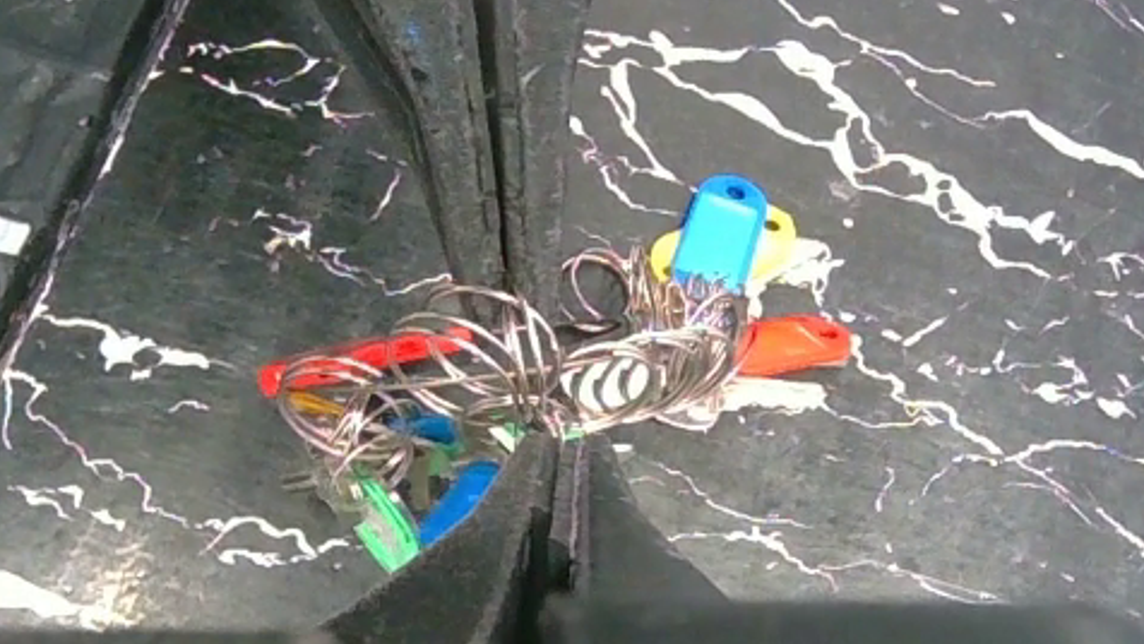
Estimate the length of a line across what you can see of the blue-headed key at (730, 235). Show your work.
Real size ~ 2.2 cm
Opposite edges: (683, 221), (757, 244)
Size in pixels = sqrt((757 - 683)**2 + (244 - 221)**2) = 77 px
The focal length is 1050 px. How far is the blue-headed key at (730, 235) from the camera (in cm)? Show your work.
Distance from the camera = focal length * real size / size in pixels = 1050 * 2.2 / 77 = 30.0 cm
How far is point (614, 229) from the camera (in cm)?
30.6
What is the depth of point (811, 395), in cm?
30.4
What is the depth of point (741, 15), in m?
0.343
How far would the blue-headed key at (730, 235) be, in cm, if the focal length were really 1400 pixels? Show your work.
Distance from the camera = focal length * real size / size in pixels = 1400 * 2.2 / 77 = 40.0 cm
